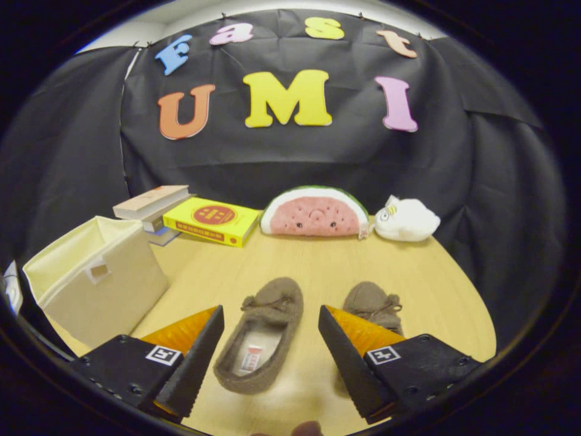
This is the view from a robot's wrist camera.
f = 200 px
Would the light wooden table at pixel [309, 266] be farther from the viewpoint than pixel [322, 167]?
Nope
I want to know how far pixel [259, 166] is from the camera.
The camera is 78.7 cm from pixel [259, 166].
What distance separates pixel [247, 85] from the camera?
Maybe 63.5 cm.
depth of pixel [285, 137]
Roughly 73.0 cm from the viewpoint.
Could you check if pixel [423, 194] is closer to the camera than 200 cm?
Yep
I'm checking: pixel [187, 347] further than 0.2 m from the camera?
Nope
